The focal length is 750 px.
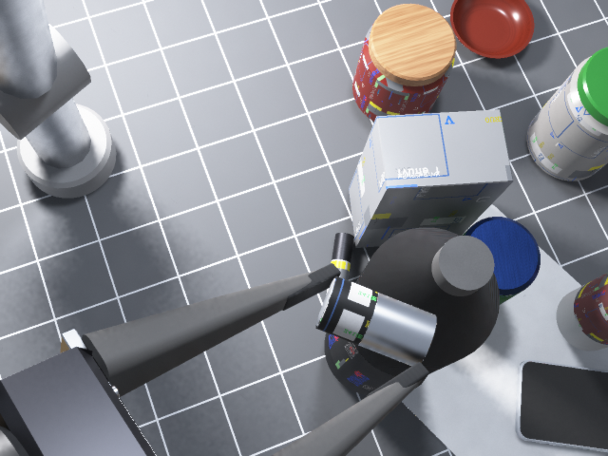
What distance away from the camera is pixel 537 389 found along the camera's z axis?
0.685m

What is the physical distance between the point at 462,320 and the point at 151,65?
1.539 feet

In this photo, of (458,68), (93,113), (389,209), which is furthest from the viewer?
(458,68)

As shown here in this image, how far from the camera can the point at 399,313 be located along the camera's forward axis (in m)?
0.337

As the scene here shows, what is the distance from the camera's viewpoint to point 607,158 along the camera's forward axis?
70.1 centimetres

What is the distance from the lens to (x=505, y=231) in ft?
1.989

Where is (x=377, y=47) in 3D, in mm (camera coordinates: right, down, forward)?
(66, -163, 675)

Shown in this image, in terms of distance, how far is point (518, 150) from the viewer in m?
0.767

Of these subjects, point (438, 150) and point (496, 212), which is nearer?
point (438, 150)

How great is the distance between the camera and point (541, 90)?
79.0 cm

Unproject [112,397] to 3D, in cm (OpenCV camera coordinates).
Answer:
(-6.6, 5.8, 25.7)

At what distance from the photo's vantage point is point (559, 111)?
0.686 metres

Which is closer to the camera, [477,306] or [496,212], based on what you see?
[477,306]

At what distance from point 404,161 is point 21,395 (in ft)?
1.252

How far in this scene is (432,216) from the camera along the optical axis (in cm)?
64.2

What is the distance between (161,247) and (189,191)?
0.062 m

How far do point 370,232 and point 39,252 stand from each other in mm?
308
